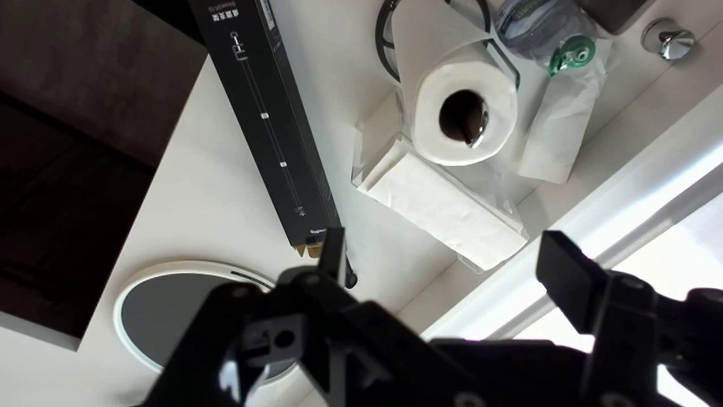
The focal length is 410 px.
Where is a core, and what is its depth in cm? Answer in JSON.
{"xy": [458, 115], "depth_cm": 34.8}
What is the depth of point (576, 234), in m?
0.70
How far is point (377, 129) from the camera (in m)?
0.60
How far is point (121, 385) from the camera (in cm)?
114.1
